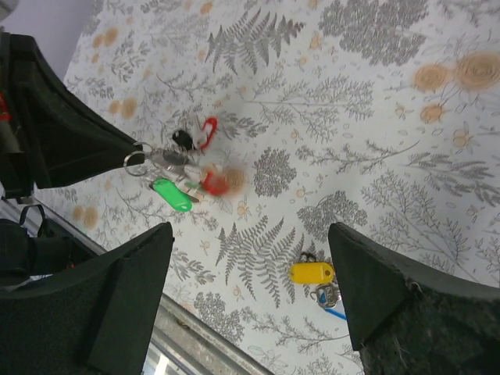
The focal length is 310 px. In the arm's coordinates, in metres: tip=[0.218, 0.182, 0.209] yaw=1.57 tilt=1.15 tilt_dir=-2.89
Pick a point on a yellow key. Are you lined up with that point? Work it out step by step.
Yellow key: pixel (312, 273)
Where the gripper would land if it went straight down: (345, 243)
Offset right in the image ≈ -0.035 m
Offset up in the image ≈ -0.031 m
Image right, in the arm's axes = (cos(yaw), sin(yaw)) = (cos(1.57), sin(1.57)) = (0.001, 1.000)
Image up, in the arm's axes = (-sin(yaw), cos(yaw)) = (-1.000, 0.001)
Move = offset right × image right + offset up × image up = -0.035 × (0.001, 1.000) + (-0.031) × (-1.000, 0.001) = (0.031, -0.035) m
New position = tip + move = (0.218, 0.182) + (0.031, -0.035) = (0.249, 0.147) m
Length of the move = √(0.031² + (-0.035)²) = 0.047 m
Lined up (within 0.02 m)? 0.047 ≥ 0.02, so no
